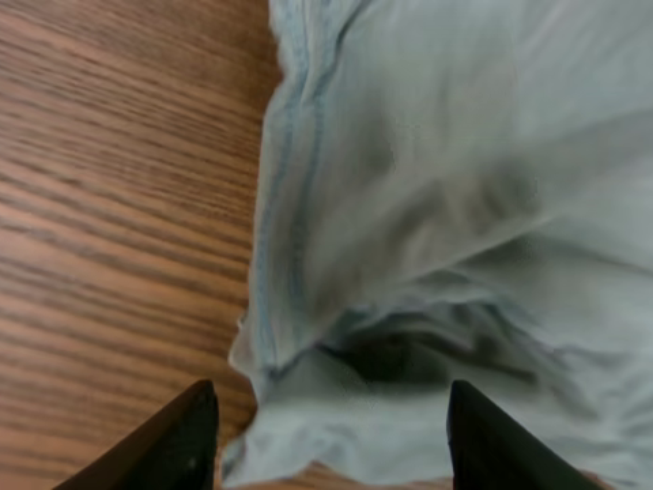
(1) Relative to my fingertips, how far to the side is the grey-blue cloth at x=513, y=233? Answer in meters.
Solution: 0.055 m to the right
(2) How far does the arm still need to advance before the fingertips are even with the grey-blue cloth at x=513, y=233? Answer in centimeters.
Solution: 5.2 cm
